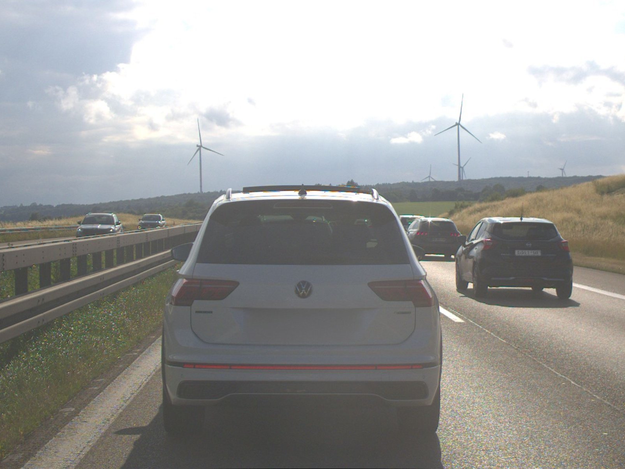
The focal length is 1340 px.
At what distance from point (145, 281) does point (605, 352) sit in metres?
7.53

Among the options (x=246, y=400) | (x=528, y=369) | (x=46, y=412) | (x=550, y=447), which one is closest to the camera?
(x=246, y=400)

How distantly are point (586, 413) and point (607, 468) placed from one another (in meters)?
2.12

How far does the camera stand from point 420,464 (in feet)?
26.4

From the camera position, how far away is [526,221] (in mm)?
23453

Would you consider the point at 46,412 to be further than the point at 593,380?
No

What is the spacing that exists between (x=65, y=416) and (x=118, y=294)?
281 inches

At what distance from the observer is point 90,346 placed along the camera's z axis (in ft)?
42.1

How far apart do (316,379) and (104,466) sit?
1361 mm

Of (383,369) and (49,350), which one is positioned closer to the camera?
(383,369)

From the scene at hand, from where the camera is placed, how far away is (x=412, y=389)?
7.92 meters

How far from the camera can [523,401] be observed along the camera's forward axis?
1084cm

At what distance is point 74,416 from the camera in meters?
9.92

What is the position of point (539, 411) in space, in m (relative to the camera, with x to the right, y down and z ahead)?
(1.74, 1.35, 10.27)

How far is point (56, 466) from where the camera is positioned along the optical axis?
26.3ft

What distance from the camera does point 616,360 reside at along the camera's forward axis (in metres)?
13.9

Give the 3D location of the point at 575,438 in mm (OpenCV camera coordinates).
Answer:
(1771, 1364, 9022)

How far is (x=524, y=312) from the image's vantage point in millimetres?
20611

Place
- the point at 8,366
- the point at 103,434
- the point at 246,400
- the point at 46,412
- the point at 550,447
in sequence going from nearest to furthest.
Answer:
the point at 246,400 < the point at 550,447 < the point at 103,434 < the point at 46,412 < the point at 8,366

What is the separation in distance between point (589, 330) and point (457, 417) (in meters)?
8.06

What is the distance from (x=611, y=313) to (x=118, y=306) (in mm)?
8193

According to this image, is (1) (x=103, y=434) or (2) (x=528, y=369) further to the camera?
(2) (x=528, y=369)

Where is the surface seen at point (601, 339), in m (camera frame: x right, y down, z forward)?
(3.51, 1.26, 16.25)
